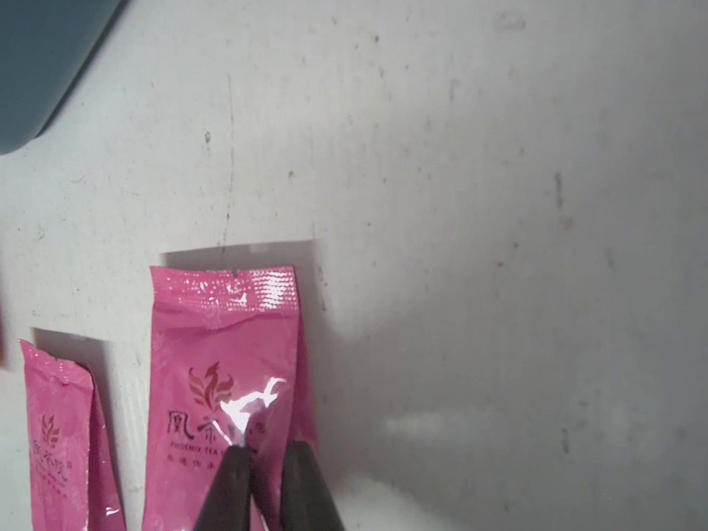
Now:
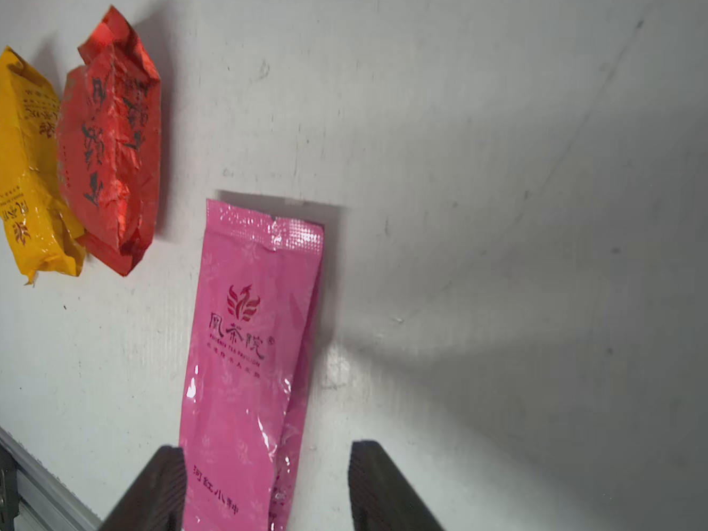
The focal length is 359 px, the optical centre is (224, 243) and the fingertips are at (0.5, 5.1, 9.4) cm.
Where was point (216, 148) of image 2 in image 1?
[24, 292]
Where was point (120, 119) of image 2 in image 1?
out of view
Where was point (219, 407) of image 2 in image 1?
[49, 526]
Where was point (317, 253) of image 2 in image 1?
[90, 387]
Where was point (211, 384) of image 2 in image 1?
[42, 502]
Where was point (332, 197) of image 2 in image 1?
[101, 334]
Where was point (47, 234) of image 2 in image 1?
out of view
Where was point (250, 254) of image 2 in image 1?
[53, 387]
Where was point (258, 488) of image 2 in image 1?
out of view
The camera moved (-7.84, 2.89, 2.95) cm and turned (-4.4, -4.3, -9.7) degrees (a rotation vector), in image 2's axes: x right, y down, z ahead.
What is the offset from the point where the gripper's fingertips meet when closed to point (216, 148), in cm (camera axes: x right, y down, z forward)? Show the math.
Same point in image 1: (24, 292)
Lens distortion: small
Corrected for the turn = (24, 292) rotated by (4.4, 4.3, 9.7) degrees = (56, 232)
Parallax in x = 56 - 216 = -160 px
Pixels from centre = 56 - 224 = -168 px
Depth = (focal length · move right - pixels from centre · move ahead) / parallax = (359 · (-7.84) - (-168) · 2.95) / (-160) = (-2814.56 - (-495.6)) / (-160) = -2318.96 / (-160) = 14.5 cm
Right of the camera ≈ -0.3 cm
Down from the camera ≈ -3.6 cm
From the fingertips = (right, down, depth) - fingertips = (-0.3, -3.6, 14.5) - (0.5, 5.1, 9.4) = (-0.8, -8.7, 5.1) cm
Between the fingers? no
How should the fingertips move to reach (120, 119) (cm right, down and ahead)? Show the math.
Same point in image 1: out of view, so can't triangulate
Depth ≈ 13.7 cm
Right of the camera ≈ -4.0 cm
Down from the camera ≈ -4.4 cm
From the fingertips = (right, down, depth) - fingertips = (-4.0, -4.4, 13.7) - (0.5, 5.1, 9.4) = (-4.5, -9.5, 4.3) cm
Between the fingers? no
